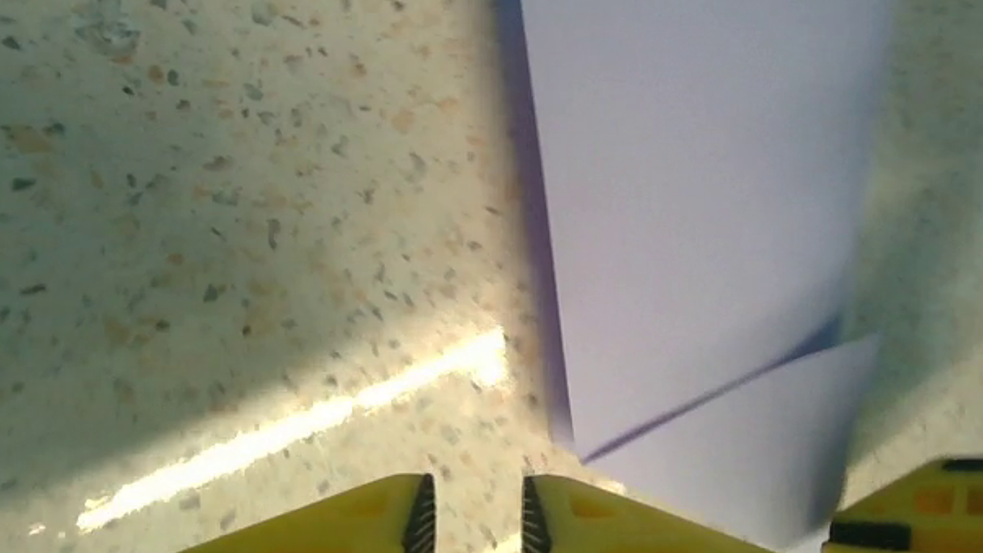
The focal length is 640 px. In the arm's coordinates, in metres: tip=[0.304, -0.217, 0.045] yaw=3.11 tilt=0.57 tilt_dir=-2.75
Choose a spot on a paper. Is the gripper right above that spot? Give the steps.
Paper: pixel (706, 66)
Where the gripper would land: (387, 411)
Gap right in the image ≈ 0.077 m
Gap up in the image ≈ 0.065 m
Image right, in the arm's axes = (cos(yaw), sin(yaw)) = (cos(3.11), sin(3.11)) = (-1.000, 0.032)
Image up, in the arm's axes = (-sin(yaw), cos(yaw)) = (-0.032, -1.000)
Move = gap right × image right + gap up × image up = 0.077 × (-1.000, 0.032) + 0.065 × (-0.032, -1.000) = (-0.079, -0.063) m
Target = tip + move = (0.304, -0.217) + (-0.079, -0.063) = (0.225, -0.280) m
Length of the move = √((-0.079)² + (-0.063)²) = 0.101 m
Lined up (within 0.02 m)? 0.101 ≥ 0.02, so no
